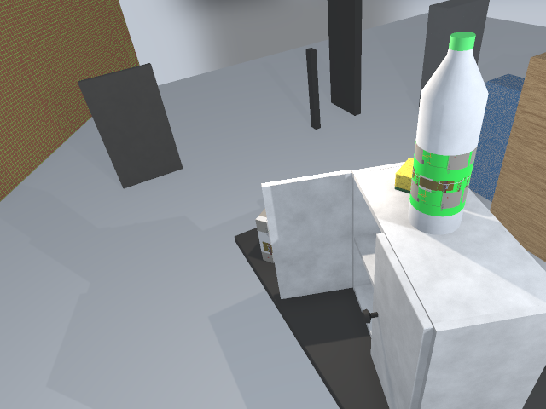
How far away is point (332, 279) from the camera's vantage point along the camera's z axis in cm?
104.3

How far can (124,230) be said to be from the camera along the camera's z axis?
8.451ft

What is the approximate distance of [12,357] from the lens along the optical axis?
1.884 m

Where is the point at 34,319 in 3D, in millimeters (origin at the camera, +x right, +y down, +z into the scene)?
(-1254, 603, 2060)

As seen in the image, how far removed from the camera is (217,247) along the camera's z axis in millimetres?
2331

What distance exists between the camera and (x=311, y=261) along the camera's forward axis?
0.993 m

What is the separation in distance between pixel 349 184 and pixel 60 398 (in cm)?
161.8

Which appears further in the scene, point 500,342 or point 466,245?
point 466,245

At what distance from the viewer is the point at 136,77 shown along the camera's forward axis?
263.1cm

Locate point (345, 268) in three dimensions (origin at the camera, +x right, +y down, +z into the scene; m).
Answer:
(0.188, 0.168, 1.022)

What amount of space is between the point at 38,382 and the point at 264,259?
133.2cm

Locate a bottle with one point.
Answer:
(447, 139)

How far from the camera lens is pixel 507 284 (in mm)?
567

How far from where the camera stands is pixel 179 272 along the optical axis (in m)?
2.205

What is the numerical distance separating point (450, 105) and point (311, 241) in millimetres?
503

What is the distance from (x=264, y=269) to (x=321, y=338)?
0.942 feet

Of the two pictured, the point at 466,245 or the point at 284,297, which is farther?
the point at 284,297

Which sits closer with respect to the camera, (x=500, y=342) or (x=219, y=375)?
(x=500, y=342)
